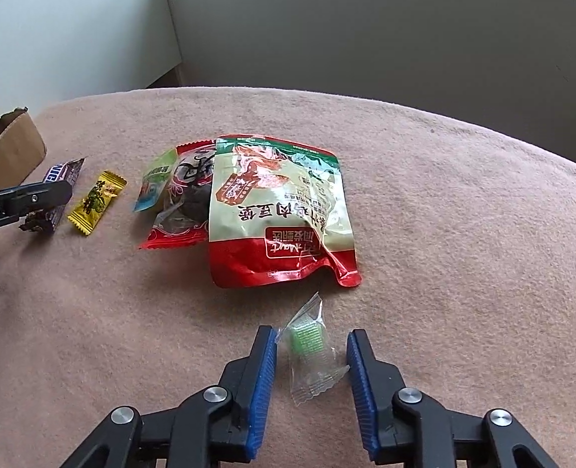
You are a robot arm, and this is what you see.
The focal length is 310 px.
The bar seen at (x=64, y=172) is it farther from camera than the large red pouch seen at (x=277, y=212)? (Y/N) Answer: Y
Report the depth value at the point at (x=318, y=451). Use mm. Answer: It's about 94 mm away.
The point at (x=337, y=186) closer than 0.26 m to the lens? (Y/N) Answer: Y
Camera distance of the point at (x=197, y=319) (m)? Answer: Estimated at 0.135 m.
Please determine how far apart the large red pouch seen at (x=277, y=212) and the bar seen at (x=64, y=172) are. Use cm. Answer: My estimate is 19.2 cm.
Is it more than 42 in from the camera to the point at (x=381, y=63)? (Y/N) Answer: N
